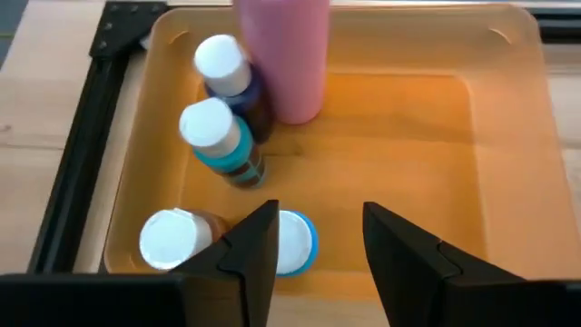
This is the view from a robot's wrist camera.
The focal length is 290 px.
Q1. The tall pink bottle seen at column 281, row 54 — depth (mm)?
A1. Depth: 157 mm.

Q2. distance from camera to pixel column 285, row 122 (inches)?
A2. It's about 9.7 in away.

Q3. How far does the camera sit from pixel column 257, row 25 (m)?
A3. About 0.138 m from the camera.

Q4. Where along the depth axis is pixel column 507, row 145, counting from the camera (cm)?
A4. Somewhere near 21.6 cm.

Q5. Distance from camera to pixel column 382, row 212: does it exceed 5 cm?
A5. yes

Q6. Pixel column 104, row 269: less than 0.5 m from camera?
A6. yes

